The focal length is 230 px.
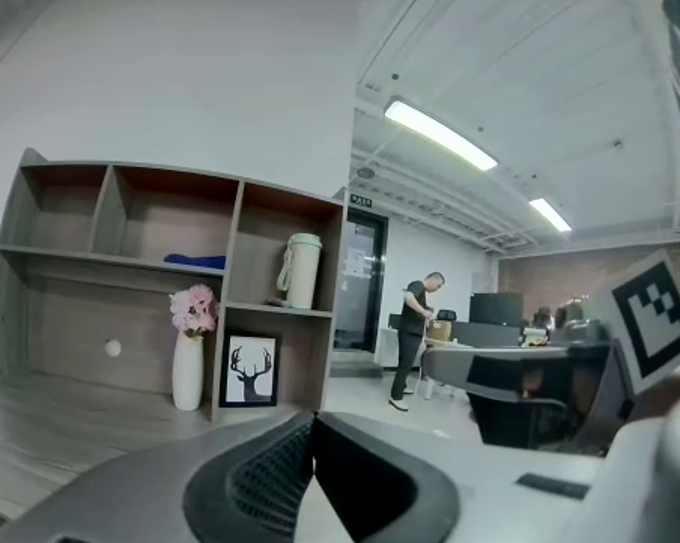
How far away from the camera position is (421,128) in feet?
5.395

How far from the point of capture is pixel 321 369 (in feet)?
1.737

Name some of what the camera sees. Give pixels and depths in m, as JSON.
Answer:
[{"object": "person", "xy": [415, 337], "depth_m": 2.312}]

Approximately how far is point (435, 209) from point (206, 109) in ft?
12.312

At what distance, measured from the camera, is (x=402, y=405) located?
224.7cm

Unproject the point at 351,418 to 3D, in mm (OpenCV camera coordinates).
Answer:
(7, 70, 95)

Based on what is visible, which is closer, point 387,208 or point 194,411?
point 194,411

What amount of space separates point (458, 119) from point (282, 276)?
2417mm

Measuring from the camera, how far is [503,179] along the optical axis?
248.3 cm

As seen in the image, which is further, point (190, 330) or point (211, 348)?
point (211, 348)

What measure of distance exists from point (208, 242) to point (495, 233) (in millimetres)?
4935

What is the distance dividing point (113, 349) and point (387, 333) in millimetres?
3458

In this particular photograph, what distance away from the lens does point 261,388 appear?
1.716 feet

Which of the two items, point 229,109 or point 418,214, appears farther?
point 418,214

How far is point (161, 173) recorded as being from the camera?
0.405 meters

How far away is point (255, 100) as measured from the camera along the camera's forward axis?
632mm

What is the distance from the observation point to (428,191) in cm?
311.6

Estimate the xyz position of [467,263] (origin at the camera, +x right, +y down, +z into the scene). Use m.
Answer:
(2.598, -0.195, 4.453)
